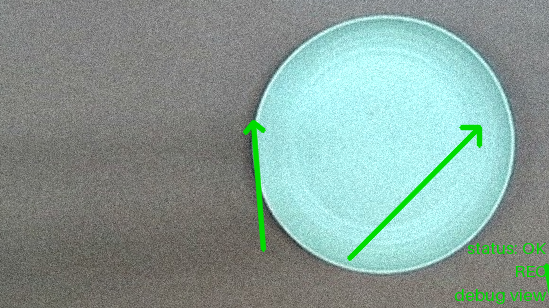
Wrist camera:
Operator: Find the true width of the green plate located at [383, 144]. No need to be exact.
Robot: Approximately 225 mm
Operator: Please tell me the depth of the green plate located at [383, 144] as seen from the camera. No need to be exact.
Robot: Approximately 644 mm
